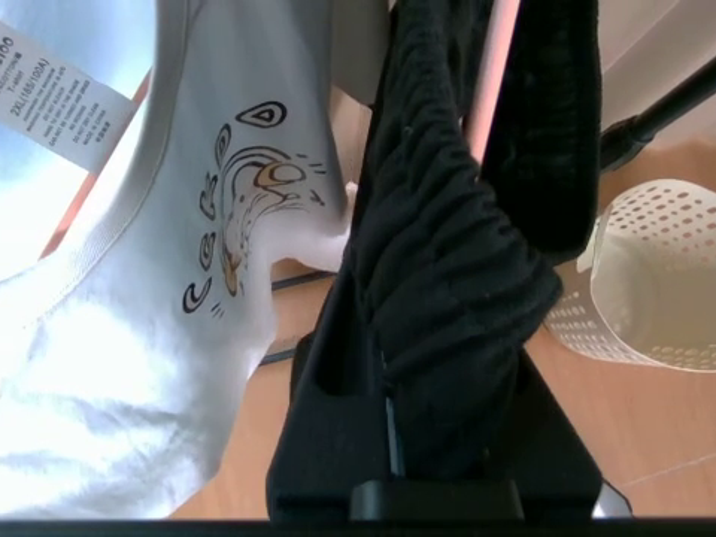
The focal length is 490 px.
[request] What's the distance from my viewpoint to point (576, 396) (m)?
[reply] about 1.215 meters
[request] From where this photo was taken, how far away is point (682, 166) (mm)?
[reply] about 1387 millimeters
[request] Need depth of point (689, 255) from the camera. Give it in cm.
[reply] about 115.5 centimeters
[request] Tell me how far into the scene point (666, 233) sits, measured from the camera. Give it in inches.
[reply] about 46.2 inches
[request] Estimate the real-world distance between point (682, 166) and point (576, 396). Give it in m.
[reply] about 0.755 meters
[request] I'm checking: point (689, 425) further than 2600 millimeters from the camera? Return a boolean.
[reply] false
